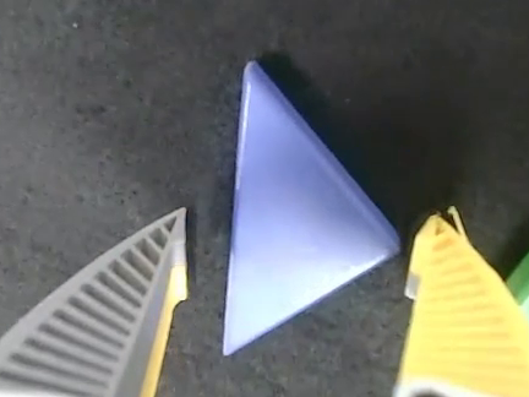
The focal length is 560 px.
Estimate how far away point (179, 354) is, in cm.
12.1
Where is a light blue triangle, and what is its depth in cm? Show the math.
Location: (309, 232)
Edges: (234, 208), (385, 220)
Size in the image = √((385 − 234)² + (220 − 208)²) = 151 px
Physical size ≈ 2.7 cm
Depth = focal length × physical size ÷ size in the image = 560 × 2.7 ÷ 151 = 10.0 cm
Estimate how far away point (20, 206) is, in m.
0.12
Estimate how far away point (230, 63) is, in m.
0.10
